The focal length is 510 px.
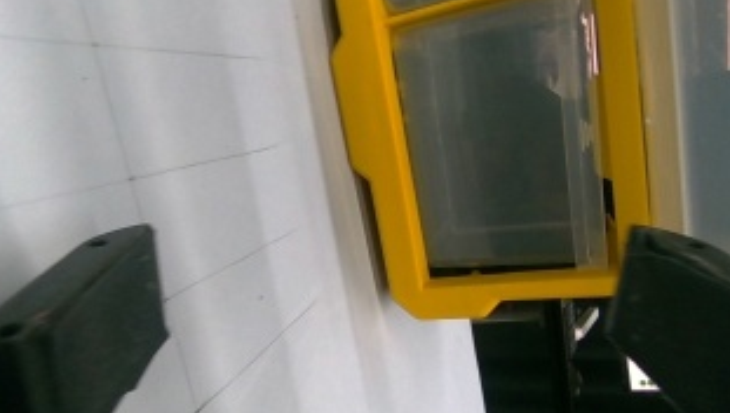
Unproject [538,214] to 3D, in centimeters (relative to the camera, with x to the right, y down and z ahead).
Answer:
(7.6, 0.4, 22.6)

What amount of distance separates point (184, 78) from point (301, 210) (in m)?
0.07

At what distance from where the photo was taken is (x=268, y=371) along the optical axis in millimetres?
158

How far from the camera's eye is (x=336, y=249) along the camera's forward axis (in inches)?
8.45

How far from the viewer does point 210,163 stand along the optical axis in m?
0.14

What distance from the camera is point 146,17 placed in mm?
128

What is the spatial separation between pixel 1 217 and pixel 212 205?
6.0 centimetres

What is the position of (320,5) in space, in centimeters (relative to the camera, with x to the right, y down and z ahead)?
(-2.0, -8.8, 22.8)

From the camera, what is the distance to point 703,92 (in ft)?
0.63

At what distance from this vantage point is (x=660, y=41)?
0.635ft

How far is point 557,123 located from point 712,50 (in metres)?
0.06

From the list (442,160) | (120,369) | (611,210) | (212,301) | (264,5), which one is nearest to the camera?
(120,369)

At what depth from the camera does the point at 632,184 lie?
8.08 inches

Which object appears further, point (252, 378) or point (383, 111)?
point (383, 111)

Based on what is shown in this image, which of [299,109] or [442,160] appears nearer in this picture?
[299,109]

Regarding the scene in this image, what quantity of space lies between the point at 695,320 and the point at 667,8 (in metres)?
0.15

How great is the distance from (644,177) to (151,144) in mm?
180

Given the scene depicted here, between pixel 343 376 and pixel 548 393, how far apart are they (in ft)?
3.69

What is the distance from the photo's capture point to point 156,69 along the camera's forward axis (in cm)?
12.9

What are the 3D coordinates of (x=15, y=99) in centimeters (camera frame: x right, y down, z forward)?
(-6.5, -2.0, 9.3)

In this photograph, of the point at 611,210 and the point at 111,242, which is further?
the point at 611,210

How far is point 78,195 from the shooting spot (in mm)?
103

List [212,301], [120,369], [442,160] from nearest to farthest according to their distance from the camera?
[120,369], [212,301], [442,160]
